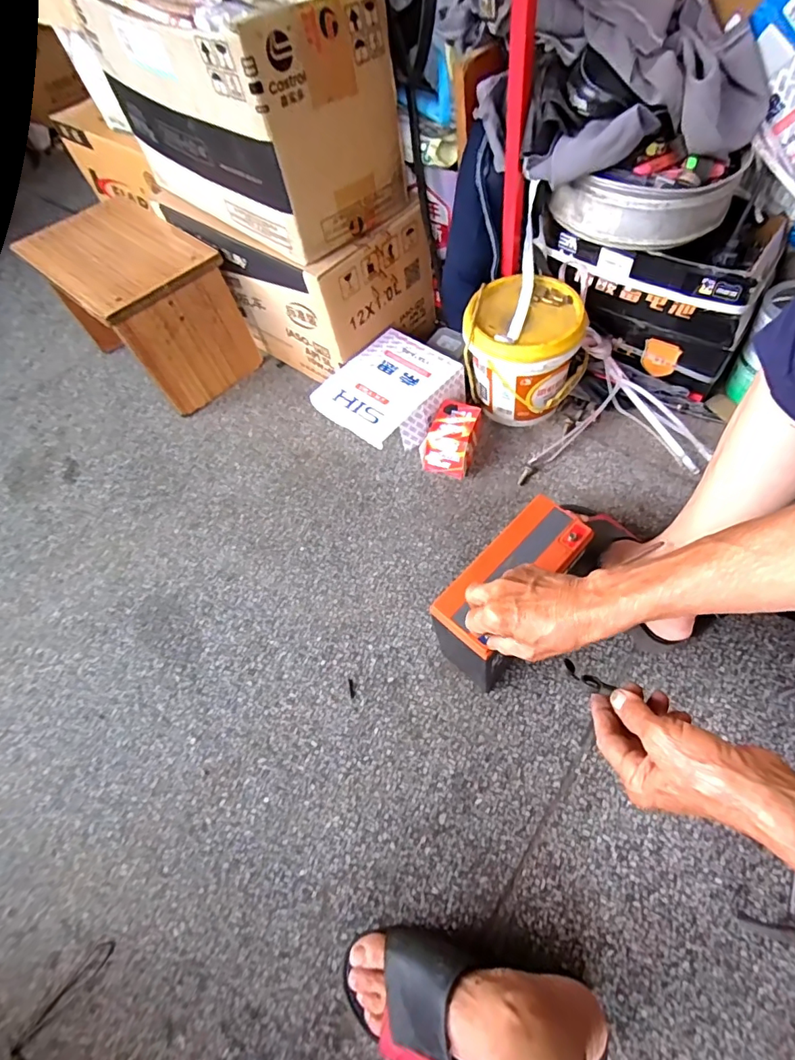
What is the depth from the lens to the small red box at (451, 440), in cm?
79.2
